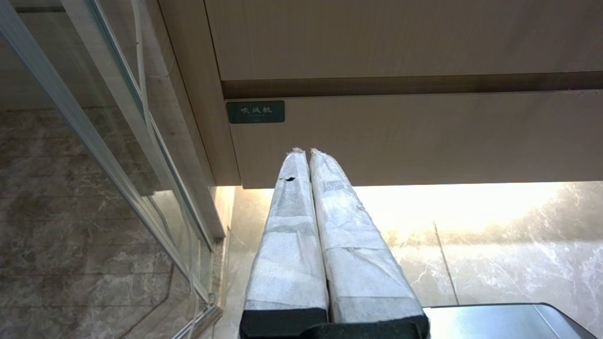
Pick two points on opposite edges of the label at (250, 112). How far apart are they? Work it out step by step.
Real size ~ 10.1 cm
Endpoints: (227, 113), (284, 111)
Apparent size = sqrt((284 - 227)**2 + (113 - 111)**2) = 57 px
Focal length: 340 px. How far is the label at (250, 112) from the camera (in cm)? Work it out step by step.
Depth = focal length * real size / apparent size = 340 * 10.1 / 57 = 60.2 cm
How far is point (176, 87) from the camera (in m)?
0.505
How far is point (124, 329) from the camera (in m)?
0.760
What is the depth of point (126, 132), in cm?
40.4
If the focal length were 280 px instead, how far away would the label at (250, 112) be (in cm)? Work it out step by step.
Depth = focal length * real size / apparent size = 280 * 10.1 / 57 = 49.6 cm
